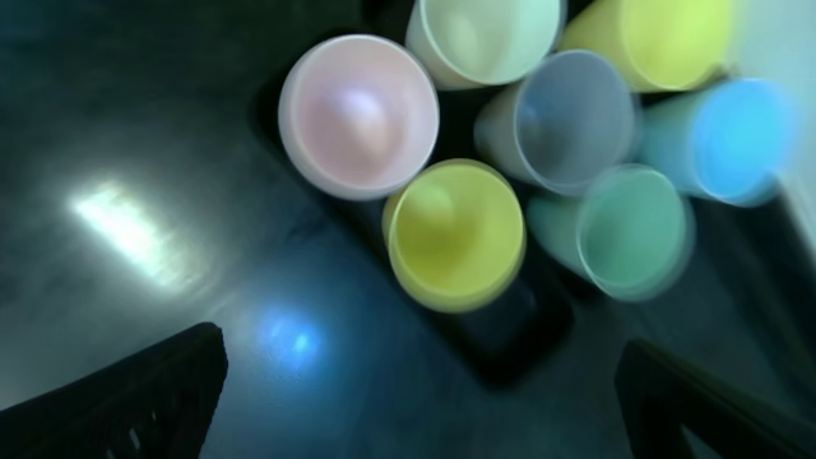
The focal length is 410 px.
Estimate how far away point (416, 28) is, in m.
0.204
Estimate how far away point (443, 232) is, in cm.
26.2
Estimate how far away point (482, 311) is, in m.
0.320
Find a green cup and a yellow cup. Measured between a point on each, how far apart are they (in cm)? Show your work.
Green cup: pixel (616, 233), depth ≈ 26.6 cm
Yellow cup: pixel (463, 214), depth ≈ 24.8 cm
Difference in the image plane ≈ 10.3 cm
Depth difference = 26.6 - 24.8 = 1.8 cm
Straight-line distance = sqrt(difference in the image plane^2 + depth difference^2) = sqrt(10.3^2 + 1.8^2) = 10.5 cm
